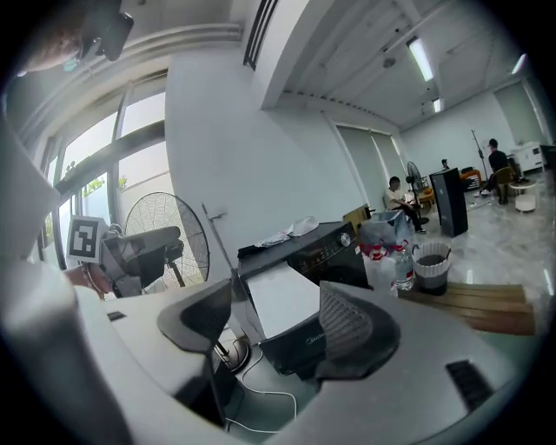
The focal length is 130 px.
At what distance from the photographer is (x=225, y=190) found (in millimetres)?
1181

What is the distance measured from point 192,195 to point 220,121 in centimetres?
93.4

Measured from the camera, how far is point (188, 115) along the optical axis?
110.9 cm

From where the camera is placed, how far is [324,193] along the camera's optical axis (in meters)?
1.574

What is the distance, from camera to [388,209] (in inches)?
92.12

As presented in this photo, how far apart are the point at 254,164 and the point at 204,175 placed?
1.669 feet

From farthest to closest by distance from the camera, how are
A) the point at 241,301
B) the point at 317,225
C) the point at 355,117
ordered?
the point at 355,117 → the point at 241,301 → the point at 317,225

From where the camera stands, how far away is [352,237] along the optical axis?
0.608 meters

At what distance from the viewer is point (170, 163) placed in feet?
3.358

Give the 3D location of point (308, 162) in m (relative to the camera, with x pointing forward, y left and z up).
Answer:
(1.553, -0.389, 0.715)

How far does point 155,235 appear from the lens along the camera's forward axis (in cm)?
16.6

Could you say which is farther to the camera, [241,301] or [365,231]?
[365,231]

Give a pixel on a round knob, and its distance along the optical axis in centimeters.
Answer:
(345, 239), 57.5 centimeters

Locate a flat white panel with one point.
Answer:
[282,299]

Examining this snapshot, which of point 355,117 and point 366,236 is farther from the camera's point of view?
point 355,117

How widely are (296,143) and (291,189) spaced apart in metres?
0.645

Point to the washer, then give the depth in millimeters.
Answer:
(327, 253), 554 millimeters

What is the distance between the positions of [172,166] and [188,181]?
0.246m

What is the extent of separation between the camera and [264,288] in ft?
1.380

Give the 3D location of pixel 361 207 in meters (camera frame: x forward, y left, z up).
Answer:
(1.780, -1.264, 0.189)
